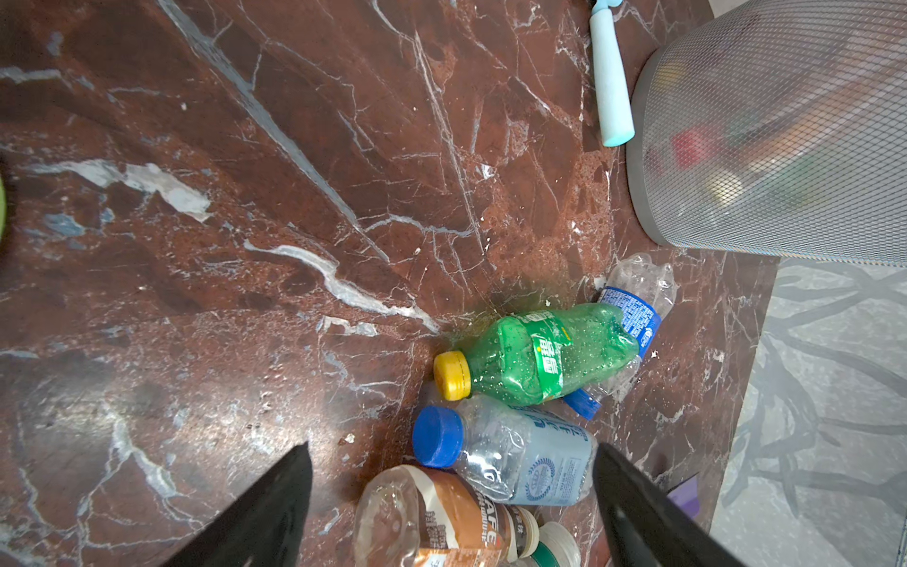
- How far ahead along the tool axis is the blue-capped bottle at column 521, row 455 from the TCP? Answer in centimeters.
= 7.6
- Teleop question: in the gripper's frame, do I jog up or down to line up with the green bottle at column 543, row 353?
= down
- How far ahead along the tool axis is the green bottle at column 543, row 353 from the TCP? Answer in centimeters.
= 11.0
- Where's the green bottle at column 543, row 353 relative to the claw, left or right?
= right
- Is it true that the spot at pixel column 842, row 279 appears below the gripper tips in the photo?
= no
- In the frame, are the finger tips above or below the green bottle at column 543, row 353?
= below
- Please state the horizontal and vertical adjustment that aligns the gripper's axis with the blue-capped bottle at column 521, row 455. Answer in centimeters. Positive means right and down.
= 4.7, 10.0
